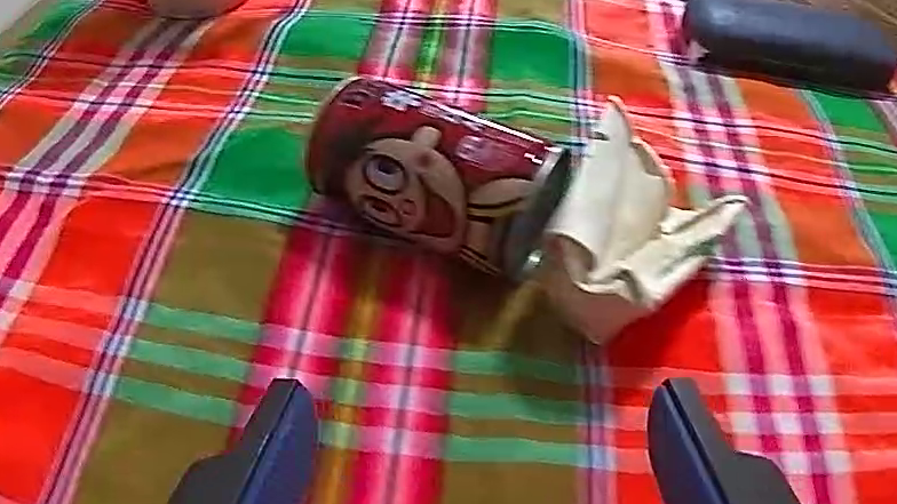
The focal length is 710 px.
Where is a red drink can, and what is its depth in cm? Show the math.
Position in the image: (461, 184)
Endpoints: (408, 240), (458, 108)
Apparent size = sqrt((458 - 408)^2 + (240 - 108)^2) = 141 px
Physical size ≈ 4.7 cm
Depth = focal length * physical size / apparent size = 710 * 4.7 / 141 = 23.7 cm
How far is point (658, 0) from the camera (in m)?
0.43
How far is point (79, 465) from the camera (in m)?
0.17
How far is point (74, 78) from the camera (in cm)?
31.2
